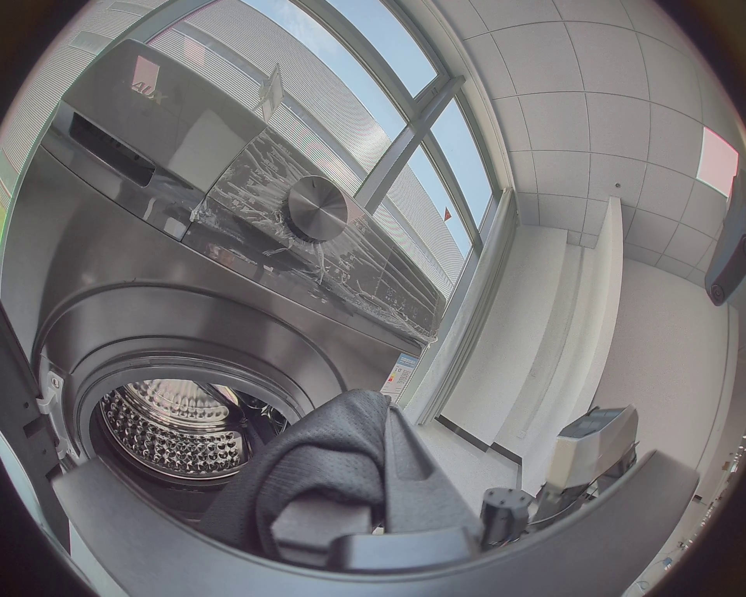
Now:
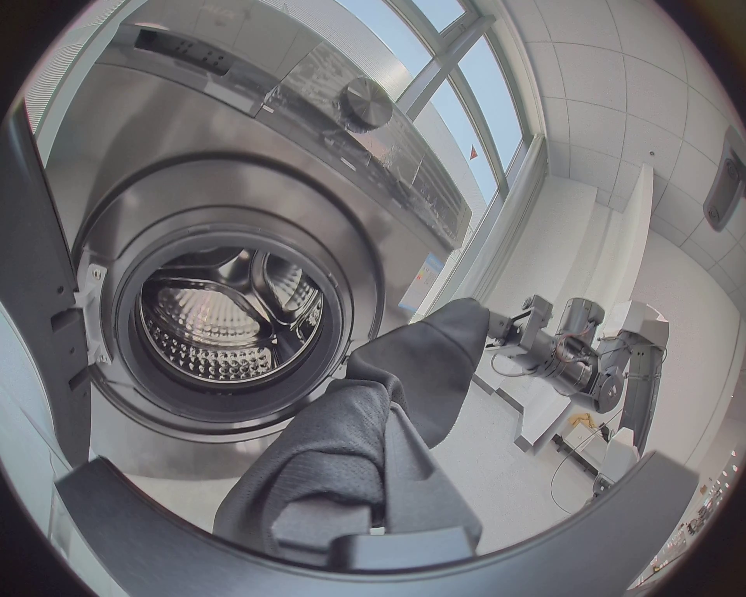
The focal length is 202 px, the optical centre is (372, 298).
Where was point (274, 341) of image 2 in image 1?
[244, 425]
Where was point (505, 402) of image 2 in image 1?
[502, 455]
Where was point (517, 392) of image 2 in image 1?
[513, 444]
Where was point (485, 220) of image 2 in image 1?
[462, 277]
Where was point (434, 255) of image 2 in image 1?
[407, 354]
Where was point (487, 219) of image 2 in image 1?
[465, 276]
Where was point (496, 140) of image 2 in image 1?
[468, 199]
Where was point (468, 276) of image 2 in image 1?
[450, 334]
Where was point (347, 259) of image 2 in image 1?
[306, 378]
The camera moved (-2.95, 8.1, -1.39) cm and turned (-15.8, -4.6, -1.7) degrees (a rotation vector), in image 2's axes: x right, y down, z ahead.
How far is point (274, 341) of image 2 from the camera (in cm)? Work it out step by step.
Same point in image 1: (244, 425)
Lens distortion: too large to triangulate
Estimated depth ≈ 58.7 cm
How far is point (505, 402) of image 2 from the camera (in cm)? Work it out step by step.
Same point in image 1: (502, 455)
Lens distortion: too large to triangulate
Estimated depth ≈ 193.7 cm
